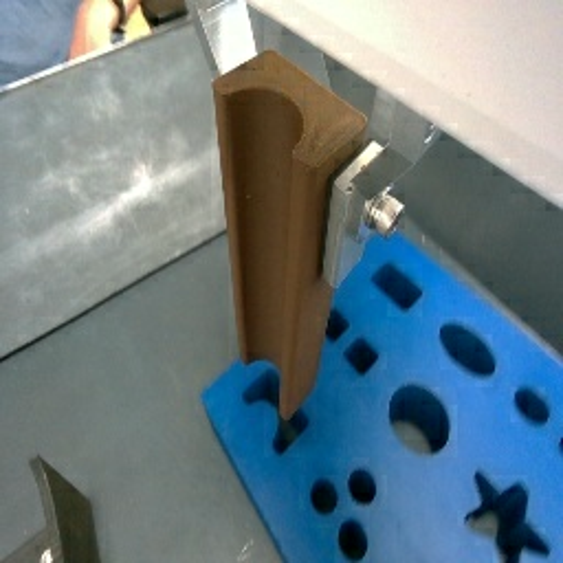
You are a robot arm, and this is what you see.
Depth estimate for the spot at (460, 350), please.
30.4 cm.
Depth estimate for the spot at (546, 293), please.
31.8 cm.
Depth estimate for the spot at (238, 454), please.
25.1 cm.
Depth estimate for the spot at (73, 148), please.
40.1 cm.
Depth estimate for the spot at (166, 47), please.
43.8 cm.
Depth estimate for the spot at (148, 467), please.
30.2 cm.
